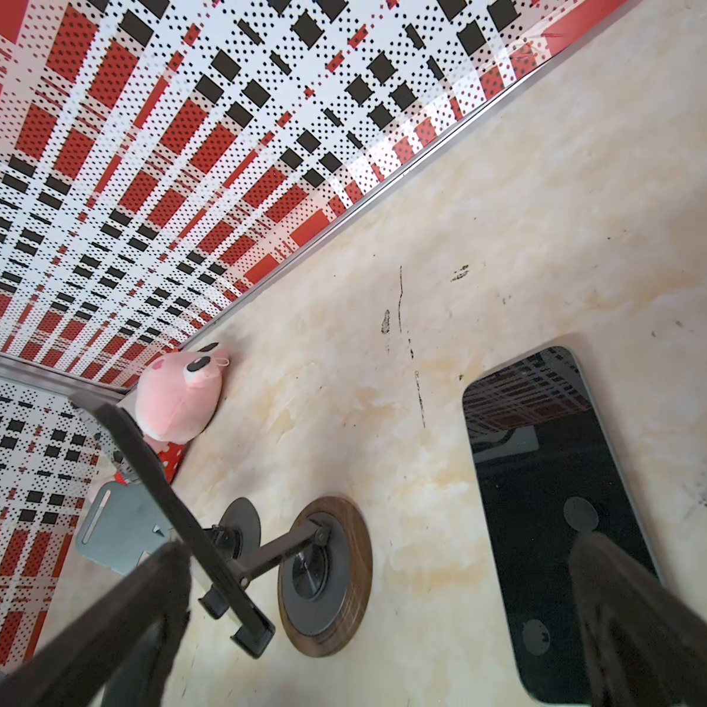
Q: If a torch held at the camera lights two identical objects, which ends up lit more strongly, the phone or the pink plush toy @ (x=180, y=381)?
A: the phone
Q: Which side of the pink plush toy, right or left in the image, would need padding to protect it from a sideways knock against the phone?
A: right
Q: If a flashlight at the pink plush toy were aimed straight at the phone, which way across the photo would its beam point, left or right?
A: right
